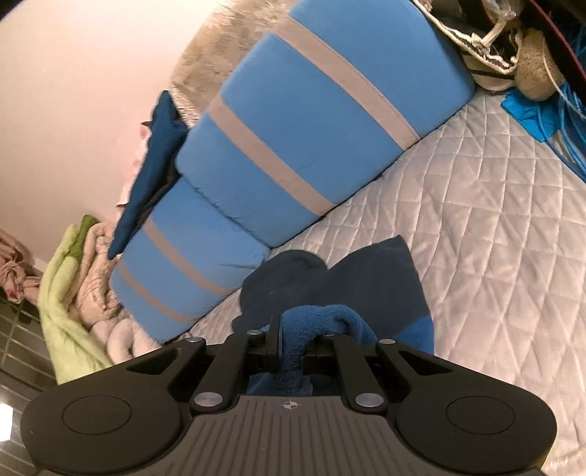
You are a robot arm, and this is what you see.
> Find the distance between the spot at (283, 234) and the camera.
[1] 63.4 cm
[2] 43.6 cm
[1] 63.4 cm
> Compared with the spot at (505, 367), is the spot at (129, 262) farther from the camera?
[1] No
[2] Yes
[2] Yes
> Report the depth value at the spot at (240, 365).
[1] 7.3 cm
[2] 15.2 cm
[1] 7.3 cm
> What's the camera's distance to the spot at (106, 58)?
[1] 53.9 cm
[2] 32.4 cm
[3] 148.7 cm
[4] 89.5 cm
[1] 53.9 cm
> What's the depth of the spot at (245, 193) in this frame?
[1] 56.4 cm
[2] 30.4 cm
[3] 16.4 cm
[1] 56.4 cm
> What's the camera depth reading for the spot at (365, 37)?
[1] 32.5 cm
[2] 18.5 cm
[1] 32.5 cm
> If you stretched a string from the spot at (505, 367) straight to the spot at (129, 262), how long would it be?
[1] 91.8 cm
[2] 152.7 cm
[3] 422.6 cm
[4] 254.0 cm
[1] 91.8 cm
